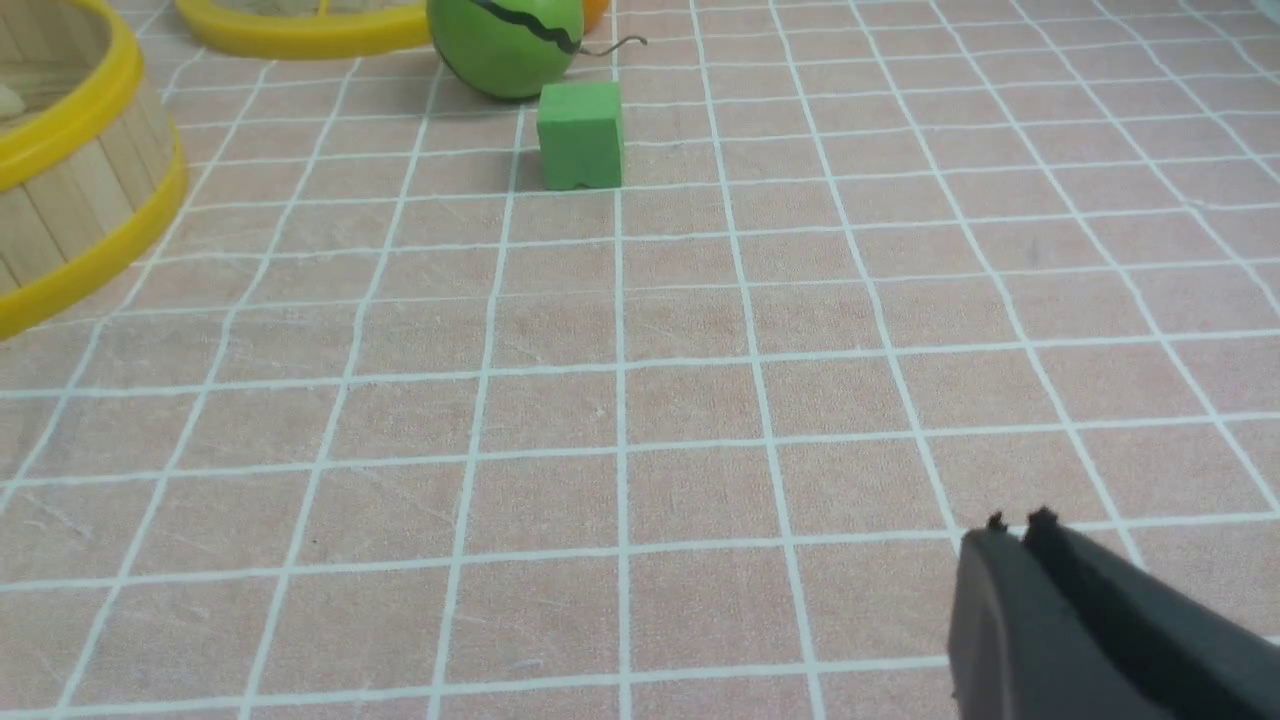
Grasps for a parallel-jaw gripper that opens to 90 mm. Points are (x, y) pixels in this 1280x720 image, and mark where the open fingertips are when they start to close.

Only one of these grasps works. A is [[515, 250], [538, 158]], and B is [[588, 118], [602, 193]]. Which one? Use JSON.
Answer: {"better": "B", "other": "finger_hits_object"}

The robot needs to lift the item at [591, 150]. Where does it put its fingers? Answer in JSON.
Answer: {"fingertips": [[521, 157], [647, 151]]}

